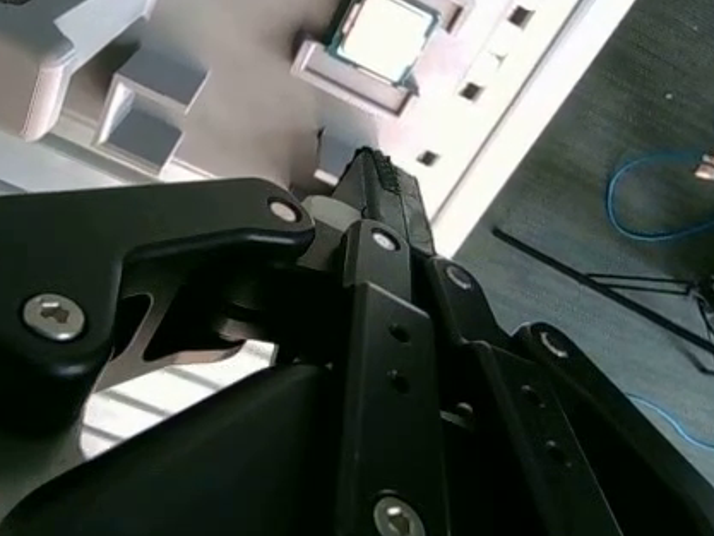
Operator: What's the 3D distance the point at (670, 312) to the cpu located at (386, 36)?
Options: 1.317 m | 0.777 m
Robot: 1.317 m
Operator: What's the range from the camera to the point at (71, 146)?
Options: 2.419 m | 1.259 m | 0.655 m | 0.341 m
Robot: 0.341 m
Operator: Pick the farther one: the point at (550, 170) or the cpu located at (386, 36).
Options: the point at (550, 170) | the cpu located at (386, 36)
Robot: the point at (550, 170)
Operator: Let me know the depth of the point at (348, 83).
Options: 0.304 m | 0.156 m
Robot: 0.304 m
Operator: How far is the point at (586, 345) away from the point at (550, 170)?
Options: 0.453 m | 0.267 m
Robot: 0.453 m
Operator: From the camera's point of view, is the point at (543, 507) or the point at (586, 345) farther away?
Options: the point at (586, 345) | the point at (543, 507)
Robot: the point at (586, 345)
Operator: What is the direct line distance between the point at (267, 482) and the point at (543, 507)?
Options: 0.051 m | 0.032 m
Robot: 0.032 m
